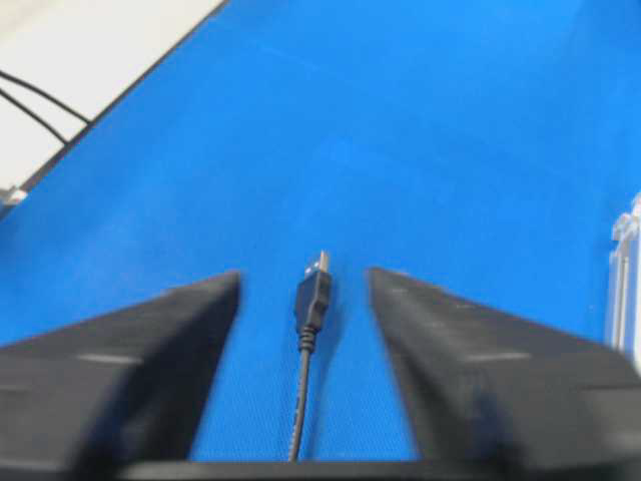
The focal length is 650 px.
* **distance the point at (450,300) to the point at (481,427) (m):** 0.044
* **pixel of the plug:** (313,296)
